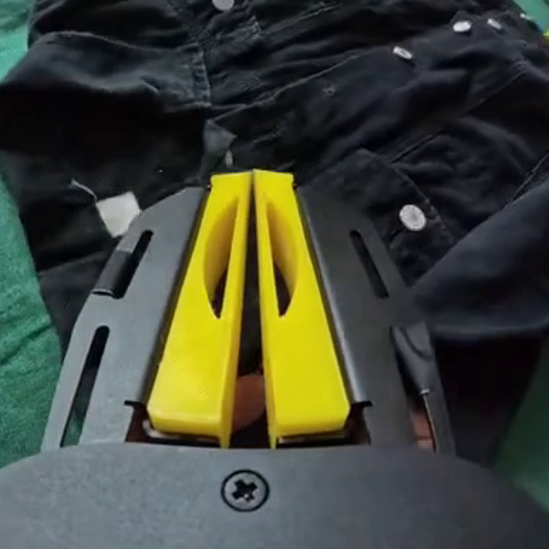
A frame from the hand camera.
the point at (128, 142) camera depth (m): 0.198
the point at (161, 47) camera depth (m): 0.231
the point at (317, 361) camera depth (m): 0.077
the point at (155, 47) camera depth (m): 0.230
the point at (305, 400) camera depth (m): 0.072
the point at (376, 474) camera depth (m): 0.056
